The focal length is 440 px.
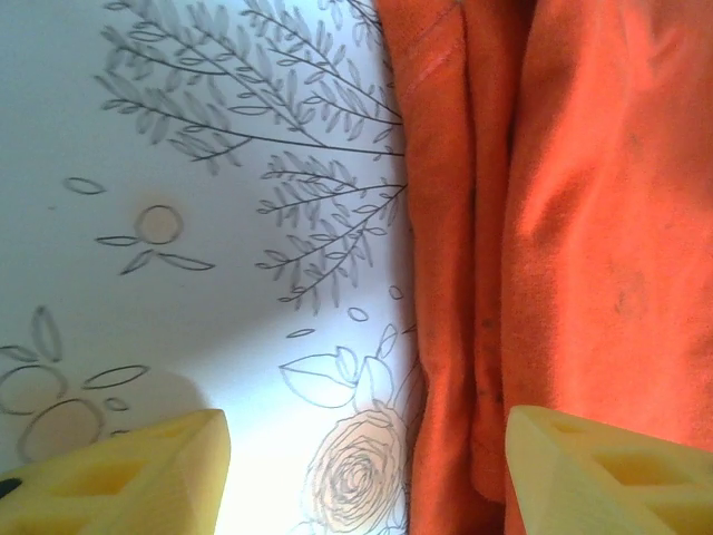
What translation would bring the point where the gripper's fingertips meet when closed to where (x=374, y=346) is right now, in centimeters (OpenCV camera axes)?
(0.2, -1.2, 3.3)

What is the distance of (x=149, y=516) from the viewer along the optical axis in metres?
0.060

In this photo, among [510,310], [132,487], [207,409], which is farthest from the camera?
[510,310]

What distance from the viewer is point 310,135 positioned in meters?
0.109

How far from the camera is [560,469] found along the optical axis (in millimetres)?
68

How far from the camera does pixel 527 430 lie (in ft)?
0.265

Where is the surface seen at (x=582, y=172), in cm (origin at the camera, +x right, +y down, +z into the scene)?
(5.6, -2.4, 10.8)

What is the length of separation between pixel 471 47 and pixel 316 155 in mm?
53

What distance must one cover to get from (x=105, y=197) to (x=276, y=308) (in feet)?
0.143

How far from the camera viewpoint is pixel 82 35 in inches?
3.06

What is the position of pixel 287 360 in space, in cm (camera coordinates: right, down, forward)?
(-1.8, 2.3, 10.9)

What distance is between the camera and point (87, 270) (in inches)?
3.15

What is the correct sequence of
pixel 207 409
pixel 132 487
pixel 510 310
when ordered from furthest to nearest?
pixel 510 310 → pixel 207 409 → pixel 132 487

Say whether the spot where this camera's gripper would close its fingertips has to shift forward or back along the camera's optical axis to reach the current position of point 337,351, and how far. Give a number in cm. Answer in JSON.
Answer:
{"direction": "forward", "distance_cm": 2.5}

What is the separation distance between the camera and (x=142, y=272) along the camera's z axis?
0.282 feet

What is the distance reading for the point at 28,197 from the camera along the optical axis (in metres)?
0.074

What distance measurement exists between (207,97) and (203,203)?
0.023 m

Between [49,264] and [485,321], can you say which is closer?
[49,264]

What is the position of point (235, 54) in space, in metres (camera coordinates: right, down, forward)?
(-0.028, -0.048, 0.096)

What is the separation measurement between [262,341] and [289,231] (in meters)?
0.027

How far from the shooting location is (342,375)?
0.120 meters

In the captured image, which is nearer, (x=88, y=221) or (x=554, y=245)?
(x=88, y=221)

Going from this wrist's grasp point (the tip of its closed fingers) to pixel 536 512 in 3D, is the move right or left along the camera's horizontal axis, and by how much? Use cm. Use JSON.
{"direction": "right", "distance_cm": 3.0}

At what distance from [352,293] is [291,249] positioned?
2.3 centimetres

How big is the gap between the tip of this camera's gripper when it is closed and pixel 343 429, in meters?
0.030

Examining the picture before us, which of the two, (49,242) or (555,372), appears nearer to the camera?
(49,242)
